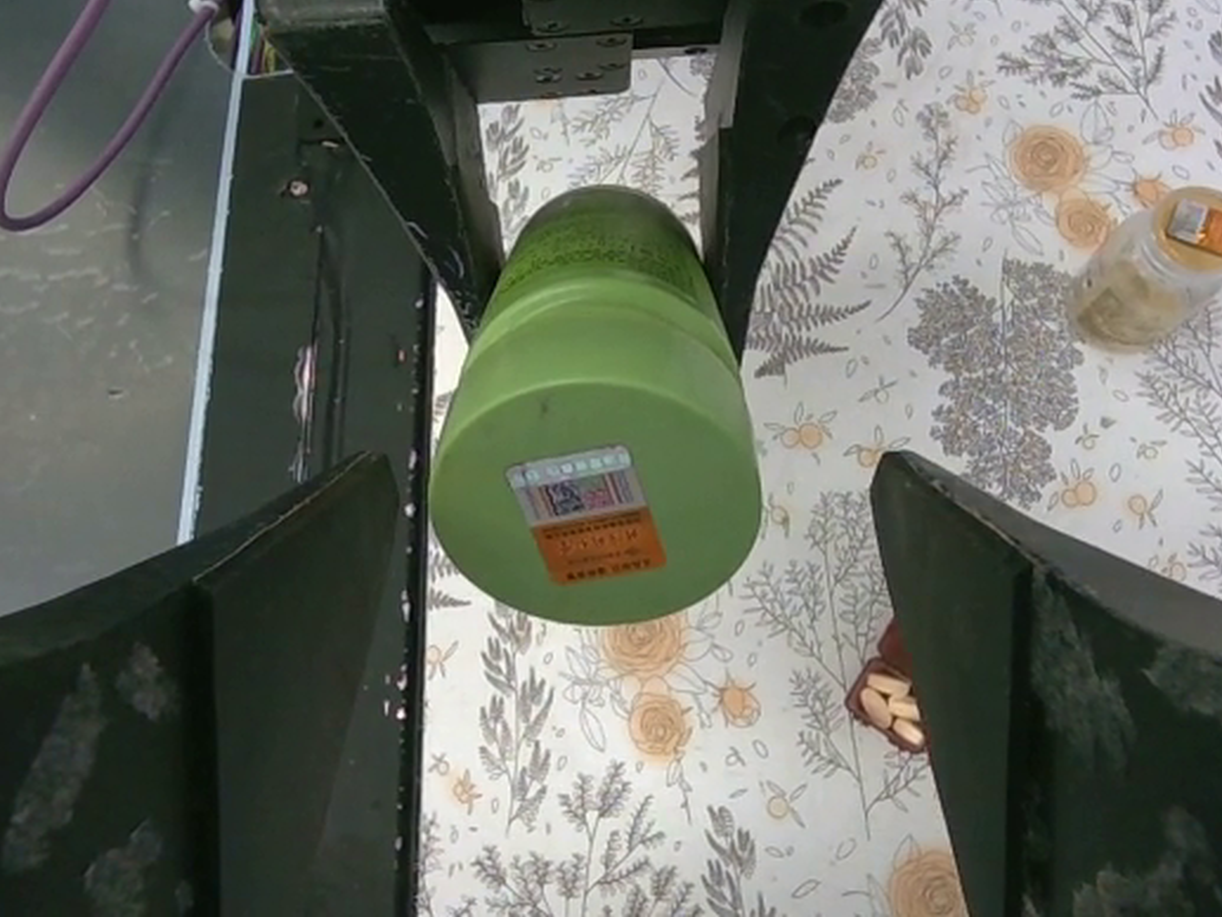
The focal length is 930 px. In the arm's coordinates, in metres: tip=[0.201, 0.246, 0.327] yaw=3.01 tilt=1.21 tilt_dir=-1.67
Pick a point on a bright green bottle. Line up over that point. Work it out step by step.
Bright green bottle: pixel (594, 478)
Going straight down, the gripper lands at: (627, 480)
Offset right in the picture ≈ -0.003 m
Offset up in the picture ≈ -0.003 m
Picture right, in the arm's axes = (cos(yaw), sin(yaw)) = (cos(3.01), sin(3.01)) = (-0.991, 0.131)
Picture up, in the arm's axes = (-sin(yaw), cos(yaw)) = (-0.131, -0.991)
Move = offset right × picture right + offset up × picture up = -0.003 × (-0.991, 0.131) + (-0.003) × (-0.131, -0.991) = (0.003, 0.003) m
New position = tip + move = (0.201, 0.246) + (0.003, 0.003) = (0.204, 0.249) m
Distance to move = √(0.003² + 0.003²) = 0.004 m
Lined up before the move (within 0.02 m)? 0.004 < 0.02, so yes
